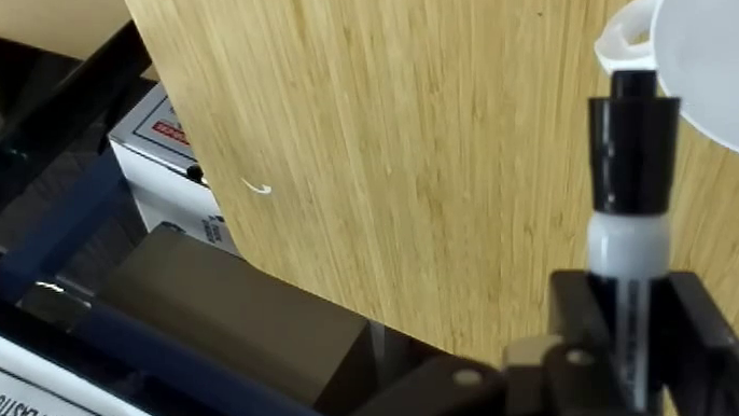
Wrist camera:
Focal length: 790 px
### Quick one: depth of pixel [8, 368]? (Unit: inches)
I'd estimate 32.7 in.

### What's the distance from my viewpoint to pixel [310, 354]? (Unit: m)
Maybe 0.821 m.

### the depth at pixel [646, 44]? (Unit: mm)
Approximately 225 mm.

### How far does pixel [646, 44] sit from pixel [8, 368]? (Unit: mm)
Approximately 771 mm.

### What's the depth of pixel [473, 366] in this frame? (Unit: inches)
4.8 in.

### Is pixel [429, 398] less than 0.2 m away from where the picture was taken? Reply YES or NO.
YES

